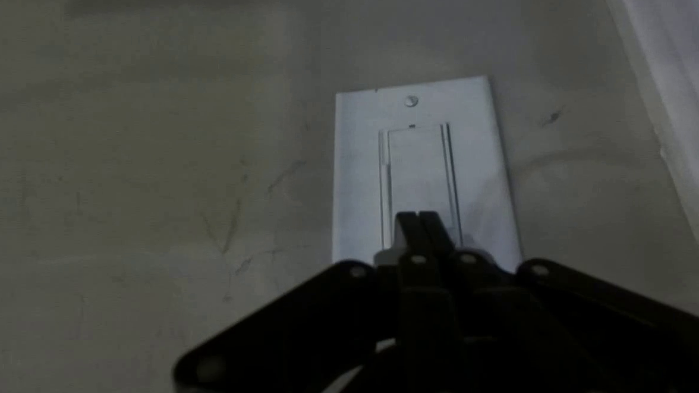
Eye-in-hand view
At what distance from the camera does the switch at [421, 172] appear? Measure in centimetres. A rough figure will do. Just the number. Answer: 21
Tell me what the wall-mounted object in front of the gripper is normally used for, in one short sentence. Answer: It is normally used to turn lights on and off.
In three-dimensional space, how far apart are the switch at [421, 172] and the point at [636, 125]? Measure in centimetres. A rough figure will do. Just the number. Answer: 10
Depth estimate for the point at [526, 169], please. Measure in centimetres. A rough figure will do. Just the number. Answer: 20
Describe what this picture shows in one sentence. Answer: A dark gripper is held in front of a white rocker-style light switch on a scuffed, dimly lit wall.
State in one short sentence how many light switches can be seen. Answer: There is one light switch.
